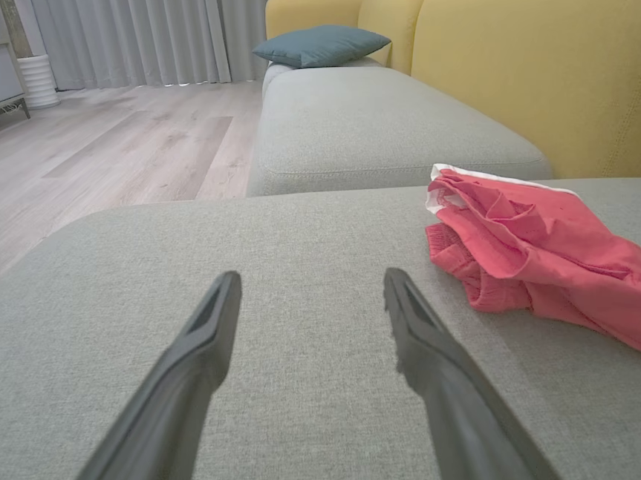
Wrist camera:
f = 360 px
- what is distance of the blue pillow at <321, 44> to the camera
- 157.6 cm
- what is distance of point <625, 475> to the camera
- 17.2 cm
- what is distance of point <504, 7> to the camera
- 86.7 cm
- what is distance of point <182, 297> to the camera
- 28.5 cm
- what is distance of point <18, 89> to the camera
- 239.6 cm
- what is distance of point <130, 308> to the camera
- 27.8 cm
